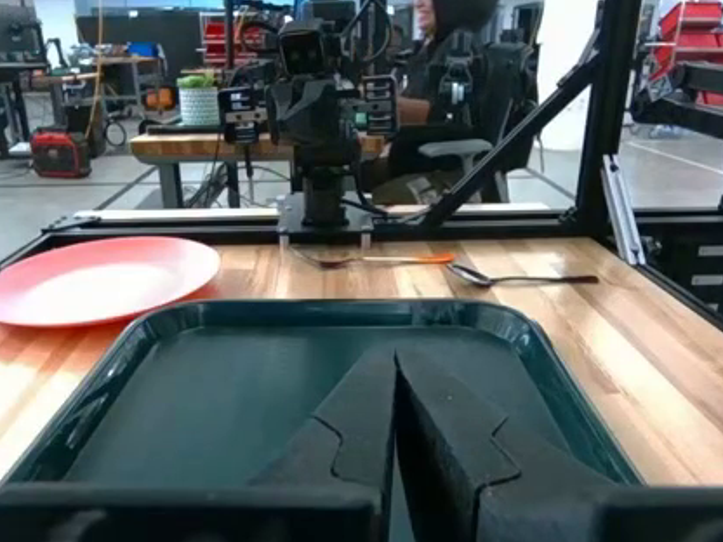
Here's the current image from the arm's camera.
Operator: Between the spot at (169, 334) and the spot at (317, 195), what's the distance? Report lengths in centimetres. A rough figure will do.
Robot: 31 cm
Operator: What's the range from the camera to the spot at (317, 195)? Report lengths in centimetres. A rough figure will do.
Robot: 74 cm
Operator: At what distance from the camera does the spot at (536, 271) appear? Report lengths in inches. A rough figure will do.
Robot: 26 in
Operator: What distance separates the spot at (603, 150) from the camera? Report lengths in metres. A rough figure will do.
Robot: 0.74 m
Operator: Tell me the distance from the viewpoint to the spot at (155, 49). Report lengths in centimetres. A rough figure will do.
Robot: 519 cm
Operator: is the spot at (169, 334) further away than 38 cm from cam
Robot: yes
